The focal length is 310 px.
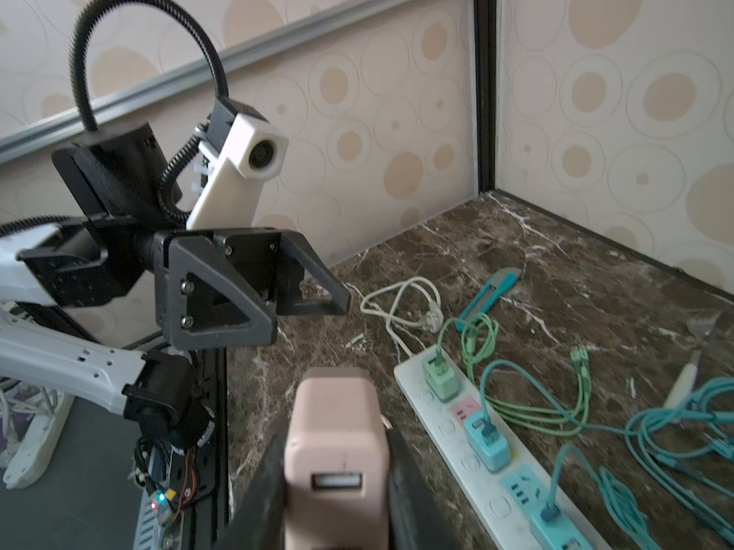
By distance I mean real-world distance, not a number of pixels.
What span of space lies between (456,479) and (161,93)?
66.5 cm

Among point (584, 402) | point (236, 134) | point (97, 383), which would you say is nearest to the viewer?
point (236, 134)

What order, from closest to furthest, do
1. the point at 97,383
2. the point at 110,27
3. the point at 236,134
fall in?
the point at 236,134 < the point at 97,383 < the point at 110,27

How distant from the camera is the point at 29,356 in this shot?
31.6 cm

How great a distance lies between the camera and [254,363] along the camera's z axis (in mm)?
555

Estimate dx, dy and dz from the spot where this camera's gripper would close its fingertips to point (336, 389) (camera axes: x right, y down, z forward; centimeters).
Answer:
(0.1, -1.7, 0.0)

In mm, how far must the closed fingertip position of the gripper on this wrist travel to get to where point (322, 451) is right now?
23

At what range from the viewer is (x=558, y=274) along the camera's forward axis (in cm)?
55.1

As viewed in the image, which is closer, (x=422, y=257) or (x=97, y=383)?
(x=97, y=383)

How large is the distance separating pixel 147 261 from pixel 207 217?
0.087 meters

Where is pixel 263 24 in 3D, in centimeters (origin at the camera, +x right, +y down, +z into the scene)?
(-17.8, -39.8, 50.6)

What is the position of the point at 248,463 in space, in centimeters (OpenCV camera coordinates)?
(-16.9, 25.1, 42.6)

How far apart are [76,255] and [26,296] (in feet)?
0.227

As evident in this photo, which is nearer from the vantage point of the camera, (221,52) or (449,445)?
(449,445)

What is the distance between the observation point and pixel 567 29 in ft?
1.738

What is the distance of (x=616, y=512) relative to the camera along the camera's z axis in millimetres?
265

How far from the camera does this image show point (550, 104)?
607 millimetres

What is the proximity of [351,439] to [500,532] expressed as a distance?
0.321m

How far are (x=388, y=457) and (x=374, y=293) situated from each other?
53.6 cm

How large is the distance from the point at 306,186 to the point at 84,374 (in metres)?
0.488

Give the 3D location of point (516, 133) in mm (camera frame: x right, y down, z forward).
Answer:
(321, -289, 706)

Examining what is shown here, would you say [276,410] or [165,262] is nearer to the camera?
[165,262]

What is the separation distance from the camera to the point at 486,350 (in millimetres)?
395

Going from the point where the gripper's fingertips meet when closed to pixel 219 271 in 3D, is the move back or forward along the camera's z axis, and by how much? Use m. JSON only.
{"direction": "forward", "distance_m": 0.070}

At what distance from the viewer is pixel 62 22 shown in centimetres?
40.7

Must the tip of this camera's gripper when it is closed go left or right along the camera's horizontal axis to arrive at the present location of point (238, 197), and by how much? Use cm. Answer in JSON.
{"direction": "left", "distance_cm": 8.4}

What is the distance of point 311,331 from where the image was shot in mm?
581
